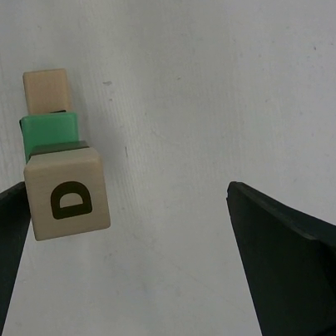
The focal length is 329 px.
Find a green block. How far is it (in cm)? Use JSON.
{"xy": [51, 134], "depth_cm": 17.9}
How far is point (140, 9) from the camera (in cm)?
27.9
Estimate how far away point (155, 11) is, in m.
0.28
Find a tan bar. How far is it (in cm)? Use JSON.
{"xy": [47, 90], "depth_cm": 23.0}
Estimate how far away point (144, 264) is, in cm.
30.3
